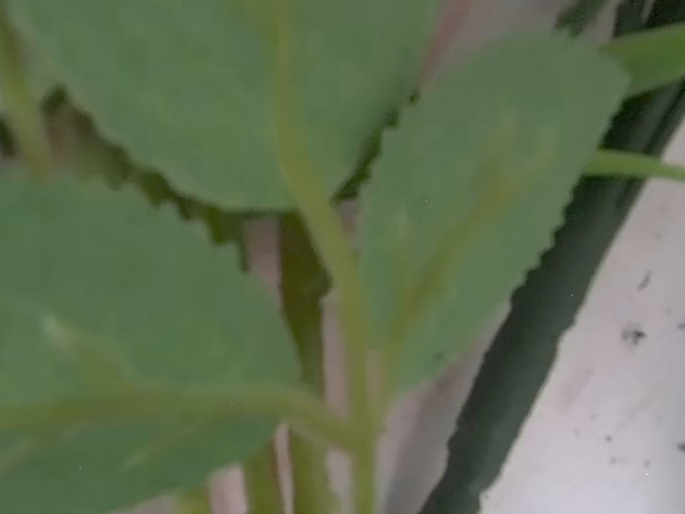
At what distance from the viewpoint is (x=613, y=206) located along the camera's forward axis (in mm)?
88

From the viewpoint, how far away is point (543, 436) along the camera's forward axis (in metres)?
0.110

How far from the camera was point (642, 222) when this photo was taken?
105 millimetres

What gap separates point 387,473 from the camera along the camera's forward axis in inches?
3.99

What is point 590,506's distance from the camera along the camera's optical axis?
11.6cm

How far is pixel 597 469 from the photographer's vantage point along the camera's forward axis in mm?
115

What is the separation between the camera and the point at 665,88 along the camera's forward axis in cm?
8.4

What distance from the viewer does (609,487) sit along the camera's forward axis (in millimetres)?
117

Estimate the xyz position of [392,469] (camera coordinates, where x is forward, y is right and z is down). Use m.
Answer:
(0.102, 0.007, 0.030)

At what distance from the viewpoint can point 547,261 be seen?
0.296 feet

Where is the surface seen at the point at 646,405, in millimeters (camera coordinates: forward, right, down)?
(115, 50, 23)

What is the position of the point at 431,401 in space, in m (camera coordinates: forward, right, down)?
(0.101, 0.013, 0.020)
